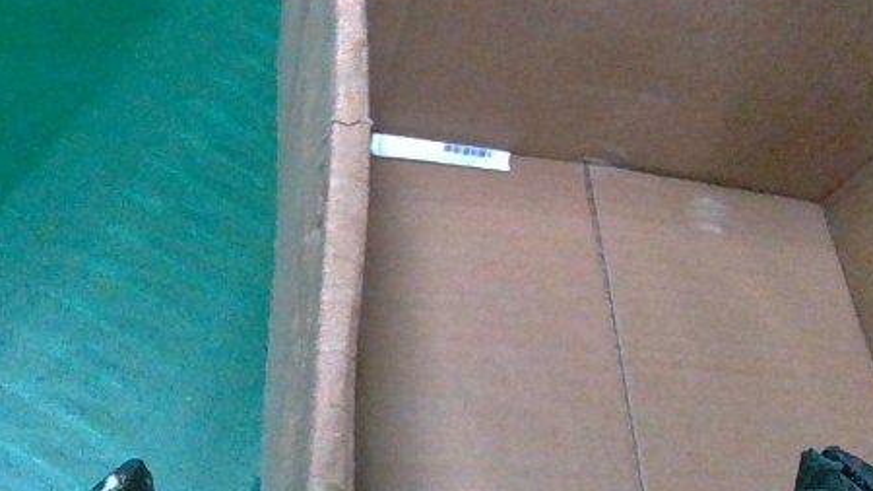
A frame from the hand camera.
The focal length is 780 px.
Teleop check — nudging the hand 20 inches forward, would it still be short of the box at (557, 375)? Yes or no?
No
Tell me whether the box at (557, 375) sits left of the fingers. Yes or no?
No
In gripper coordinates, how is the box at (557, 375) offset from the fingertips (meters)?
right by 0.056, down by 0.133 and forward by 0.209
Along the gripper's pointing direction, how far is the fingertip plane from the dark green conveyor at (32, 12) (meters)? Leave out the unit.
0.336
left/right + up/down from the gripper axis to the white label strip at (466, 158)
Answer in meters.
right by 0.019 and down by 0.064
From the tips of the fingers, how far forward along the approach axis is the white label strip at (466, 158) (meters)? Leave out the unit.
0.299
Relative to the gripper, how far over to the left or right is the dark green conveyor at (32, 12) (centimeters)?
left by 19.8
